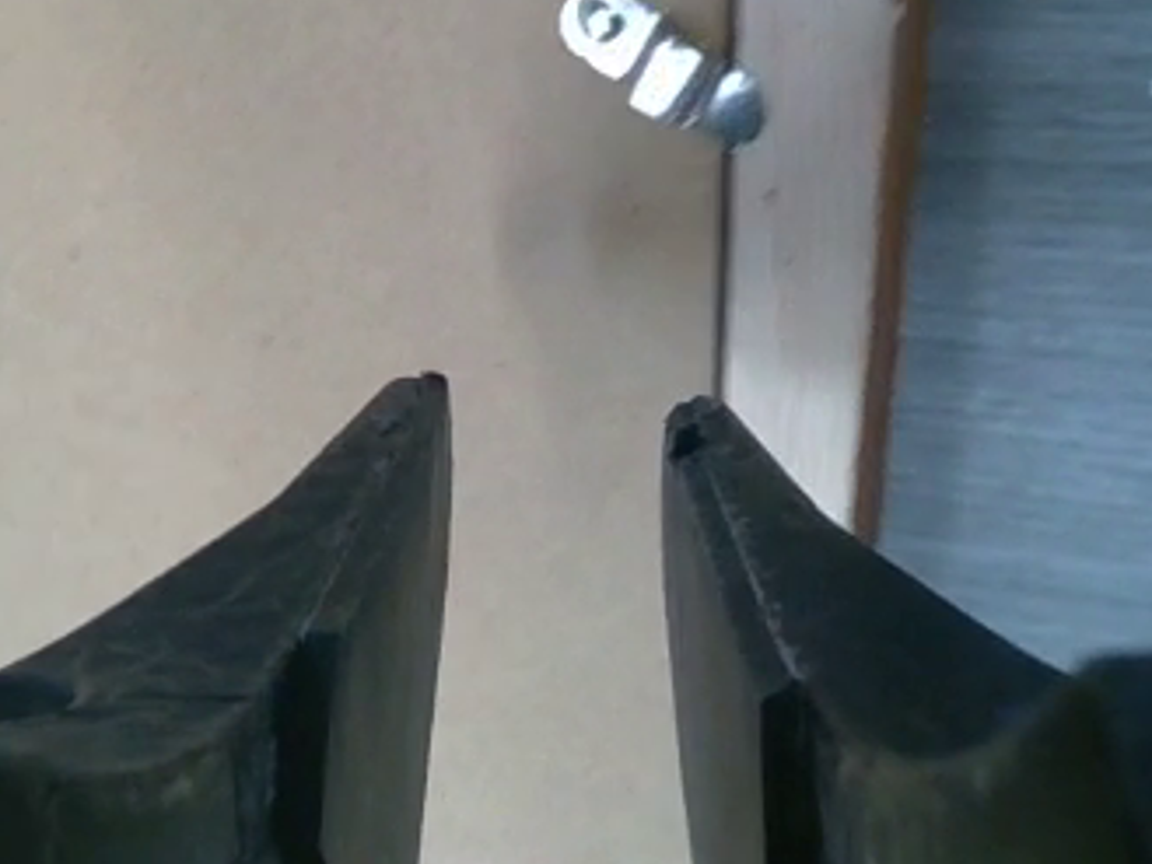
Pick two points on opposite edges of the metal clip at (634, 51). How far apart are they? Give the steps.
Physical size ≈ 2.5 cm
Edges: (566, 4), (756, 135)
Size in pixels = √((756 - 566)² + (135 - 4)²) = 231 px
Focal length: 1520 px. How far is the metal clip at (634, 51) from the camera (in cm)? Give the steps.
Distance from the camera = focal length · physical size / size in pixels = 1520 · 2.5 / 231 = 16.5 cm
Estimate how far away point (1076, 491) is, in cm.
17.4
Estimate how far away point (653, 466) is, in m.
0.185
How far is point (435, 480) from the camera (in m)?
0.134
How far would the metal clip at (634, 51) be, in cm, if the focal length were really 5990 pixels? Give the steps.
Distance from the camera = focal length · physical size / size in pixels = 5990 · 2.5 / 231 = 64.8 cm
